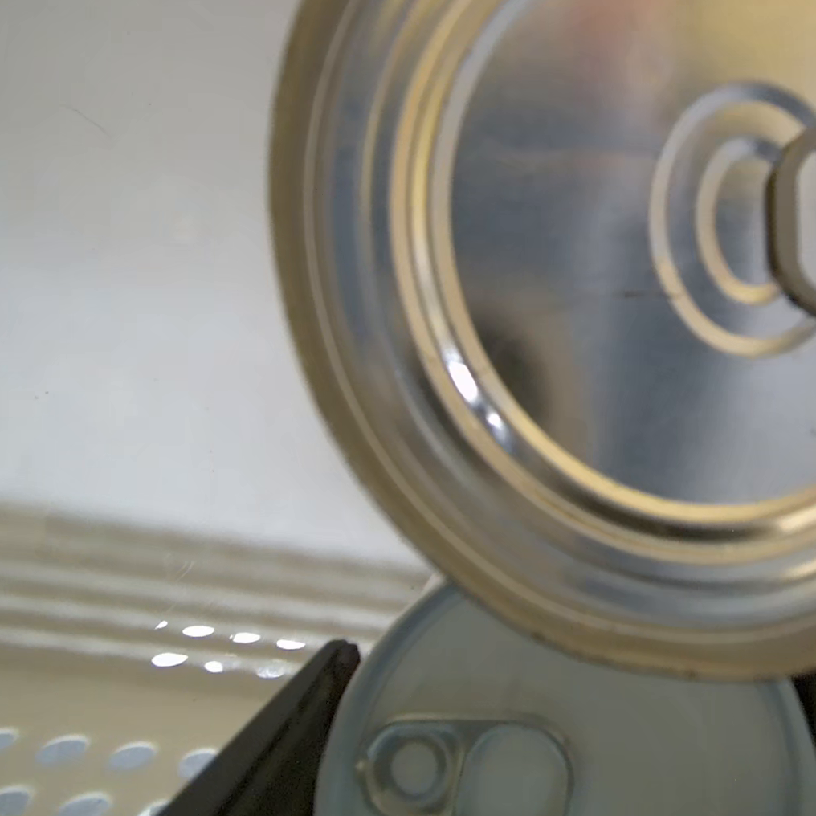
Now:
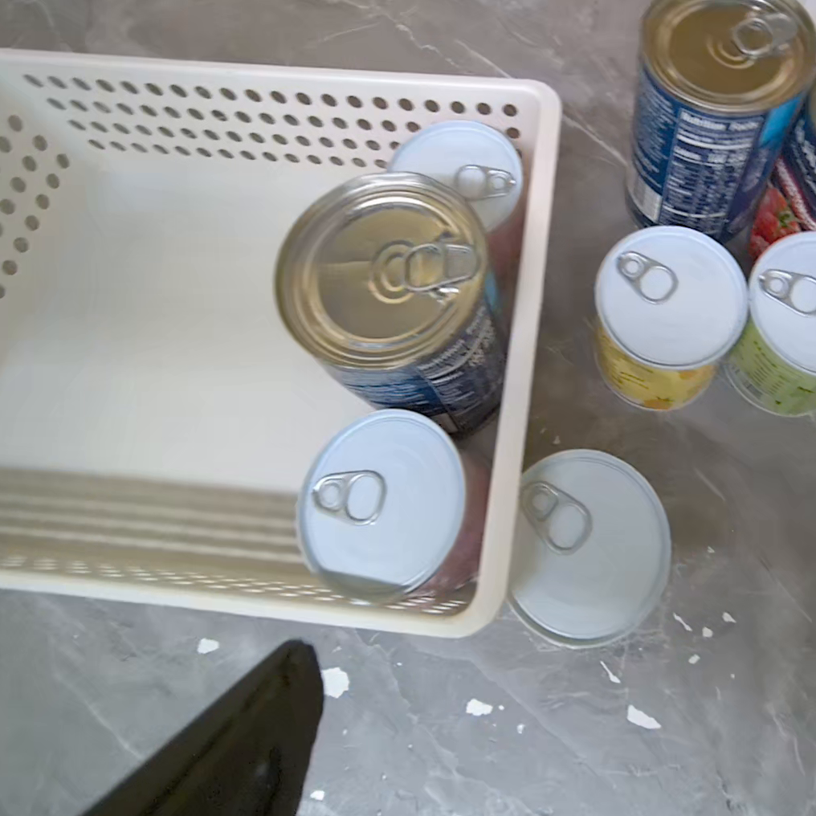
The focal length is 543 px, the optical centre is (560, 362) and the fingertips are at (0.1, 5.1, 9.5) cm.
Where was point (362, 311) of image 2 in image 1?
[633, 377]
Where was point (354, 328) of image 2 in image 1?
[607, 462]
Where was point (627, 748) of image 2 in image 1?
out of view
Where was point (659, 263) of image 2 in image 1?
out of view
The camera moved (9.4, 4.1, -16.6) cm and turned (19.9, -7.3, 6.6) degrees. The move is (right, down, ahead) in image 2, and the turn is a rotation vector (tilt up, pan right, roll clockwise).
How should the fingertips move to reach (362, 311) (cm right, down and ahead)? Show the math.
Same point in image 1: (633, 377)
Lens distortion: small
Corrected for the turn = (633, 377) rotated by (-19.9, 7.3, -6.6) degrees = (727, 565)
Shift in x = 727 - 362 = 365 px
Pixels from centre = 727 - 560 = 167 px
Depth = (focal length * move right - pixels from centre * move ahead) / shift = (543 * 9.4 - 167 * (-16.6)) / 365 = (5104.2 - (-2772.2)) / 365 = 7876.4 / 365 = 21.6 cm
Right of the camera = (x - centre x) * depth / focal length = (362 - 560) * 21.6 / 543 = -7.9 cm
Down from the camera = (y - centre y) * depth / focal length = (311 - 362) * 21.6 / 543 = -2.0 cm
Offset = (right, down, depth) - fingertips = (-7.9, -2.0, 21.6) - (0.1, 5.1, 9.5) = (-8.0, -7.1, 12.1) cm
If I closed now, would that point be between the fingertips? no
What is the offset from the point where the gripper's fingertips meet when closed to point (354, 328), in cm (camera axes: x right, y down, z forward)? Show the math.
Same point in image 1: (607, 462)
Lens distortion: small
Corrected for the turn = (607, 462) rotated by (-19.9, 7.3, -6.6) degrees = (715, 673)
Shift in x = 715 - 354 = 361 px
Pixels from centre = 715 - 560 = 155 px
Depth = (focal length * move right - pixels from centre * move ahead) / shift = (543 * 9.4 - 155 * (-16.6)) / 361 = (5104.2 - (-2573)) / 361 = 7677.2 / 361 = 21.3 cm
Right of the camera = (x - centre x) * depth / focal length = (354 - 560) * 21.3 / 543 = -8.1 cm
Down from the camera = (y - centre y) * depth / focal length = (328 - 362) * 21.3 / 543 = -1.3 cm
Offset = (right, down, depth) - fingertips = (-8.1, -1.3, 21.3) - (0.1, 5.1, 9.5) = (-8.2, -6.4, 11.8) cm
If I closed now, would that point be between the fingertips? no
